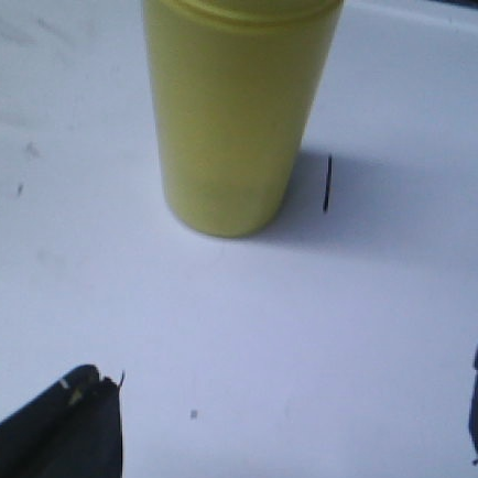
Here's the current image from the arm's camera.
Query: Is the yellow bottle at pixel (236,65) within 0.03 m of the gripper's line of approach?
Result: no
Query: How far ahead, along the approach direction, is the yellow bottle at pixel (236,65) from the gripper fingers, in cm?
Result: 6.8
